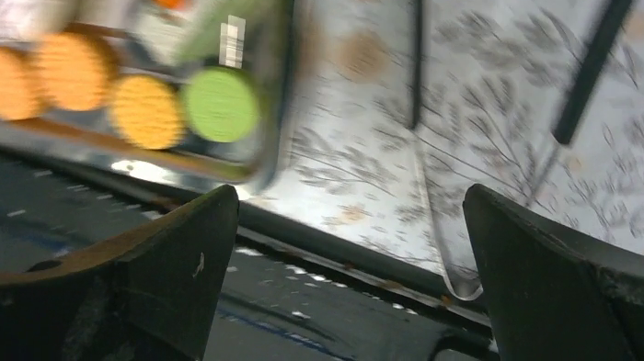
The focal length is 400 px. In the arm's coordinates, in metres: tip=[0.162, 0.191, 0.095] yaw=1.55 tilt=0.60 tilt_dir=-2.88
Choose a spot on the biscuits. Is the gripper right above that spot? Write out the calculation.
Biscuits: pixel (74, 71)
Spot straight below the gripper: (381, 131)
Gap right in the picture ≈ -0.185 m
Gap up in the picture ≈ 0.034 m
Picture right, in the arm's axes = (cos(yaw), sin(yaw)) = (cos(1.55), sin(1.55)) = (0.021, 1.000)
Picture up, in the arm's axes = (-sin(yaw), cos(yaw)) = (-1.000, 0.021)
Move = gap right * picture right + gap up * picture up = -0.185 * (0.021, 1.000) + 0.034 * (-1.000, 0.021) = (-0.038, -0.184) m
Target = tip + move = (0.162, 0.191) + (-0.038, -0.184) = (0.124, 0.007) m
Distance to move = sqrt((-0.038)^2 + (-0.184)^2) = 0.188 m
Lined up (within 0.02 m)? 0.188 >= 0.02, so no
